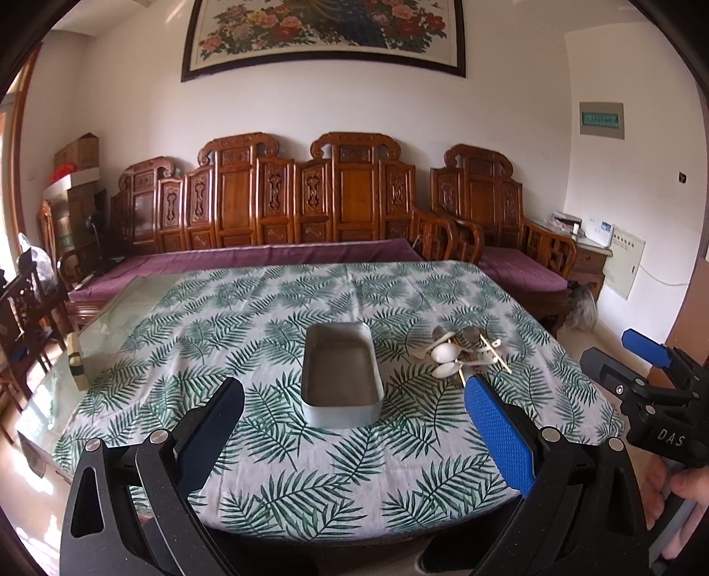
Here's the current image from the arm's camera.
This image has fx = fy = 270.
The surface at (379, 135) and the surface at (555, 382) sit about 147.6 cm from each other.
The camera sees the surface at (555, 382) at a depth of 43.9 cm.
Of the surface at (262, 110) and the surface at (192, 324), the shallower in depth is the surface at (192, 324).
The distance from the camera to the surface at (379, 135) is 135.4 cm.
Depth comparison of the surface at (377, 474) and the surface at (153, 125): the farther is the surface at (153, 125).
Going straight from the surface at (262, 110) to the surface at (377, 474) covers 174.2 cm.
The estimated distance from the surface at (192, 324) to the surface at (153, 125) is 163.0 cm.
